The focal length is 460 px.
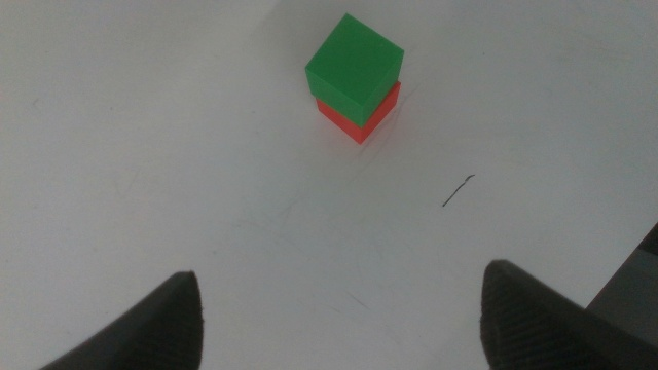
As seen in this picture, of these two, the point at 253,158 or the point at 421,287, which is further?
the point at 253,158

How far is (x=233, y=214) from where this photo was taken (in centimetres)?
41.0

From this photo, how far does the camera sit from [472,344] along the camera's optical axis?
373 mm

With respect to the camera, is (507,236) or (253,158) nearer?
(507,236)

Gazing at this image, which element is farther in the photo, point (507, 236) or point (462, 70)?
point (462, 70)

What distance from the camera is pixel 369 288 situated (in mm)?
388

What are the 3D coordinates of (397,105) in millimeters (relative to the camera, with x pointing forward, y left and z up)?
(415, -56, 73)

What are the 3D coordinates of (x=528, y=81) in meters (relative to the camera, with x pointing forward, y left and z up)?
(0.409, -0.170, 0.093)

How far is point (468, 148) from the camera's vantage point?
15.84 inches

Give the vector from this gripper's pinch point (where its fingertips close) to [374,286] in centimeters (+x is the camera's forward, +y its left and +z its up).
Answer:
(26.9, -3.0, -5.4)

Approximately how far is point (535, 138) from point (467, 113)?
0.060 meters

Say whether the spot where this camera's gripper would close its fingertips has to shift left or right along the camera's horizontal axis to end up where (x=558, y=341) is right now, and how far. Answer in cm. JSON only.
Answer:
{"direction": "right", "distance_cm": 3.6}

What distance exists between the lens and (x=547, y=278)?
1.239 ft

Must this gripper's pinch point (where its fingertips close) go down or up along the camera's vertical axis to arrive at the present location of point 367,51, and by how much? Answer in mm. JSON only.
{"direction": "up", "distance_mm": 119}

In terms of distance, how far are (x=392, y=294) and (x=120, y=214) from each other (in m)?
0.250

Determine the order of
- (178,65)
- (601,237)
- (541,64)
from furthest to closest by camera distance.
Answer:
1. (178,65)
2. (541,64)
3. (601,237)

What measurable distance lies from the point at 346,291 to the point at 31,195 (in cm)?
30.3

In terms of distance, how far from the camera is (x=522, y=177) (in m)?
0.394

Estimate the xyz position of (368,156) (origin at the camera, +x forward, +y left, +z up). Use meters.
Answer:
(0.408, -0.030, 0.027)

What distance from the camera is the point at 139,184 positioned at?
1.387 ft

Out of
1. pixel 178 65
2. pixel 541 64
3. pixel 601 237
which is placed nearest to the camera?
pixel 601 237

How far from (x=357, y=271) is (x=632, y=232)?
0.738 ft

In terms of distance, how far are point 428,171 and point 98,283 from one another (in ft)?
0.998

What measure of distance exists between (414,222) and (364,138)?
0.084m

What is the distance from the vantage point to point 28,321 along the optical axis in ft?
1.343

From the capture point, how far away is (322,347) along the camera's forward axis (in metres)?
0.383

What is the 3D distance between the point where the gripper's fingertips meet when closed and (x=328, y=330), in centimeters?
28.1
